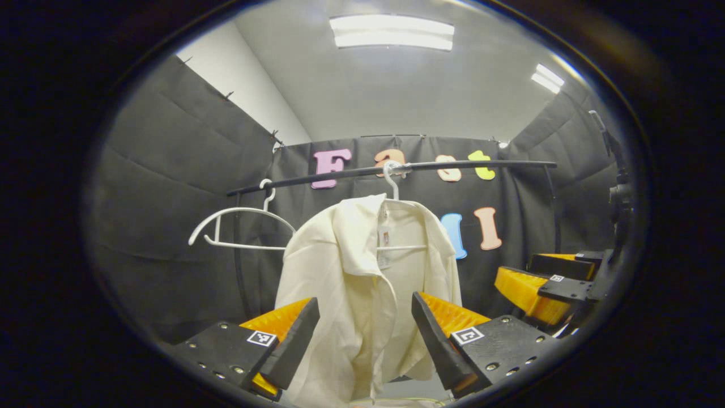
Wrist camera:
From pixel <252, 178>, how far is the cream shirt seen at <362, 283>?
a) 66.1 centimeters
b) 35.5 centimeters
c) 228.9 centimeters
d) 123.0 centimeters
d
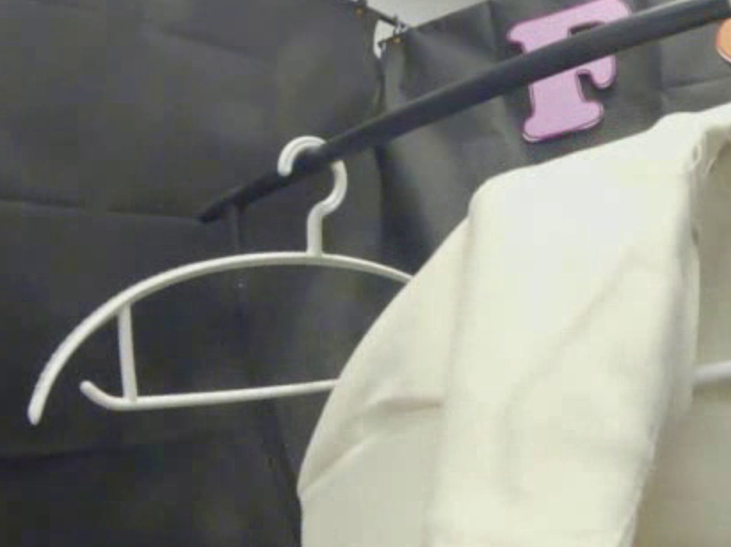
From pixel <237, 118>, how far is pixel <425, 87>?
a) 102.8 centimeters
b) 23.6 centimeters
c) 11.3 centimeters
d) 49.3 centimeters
d
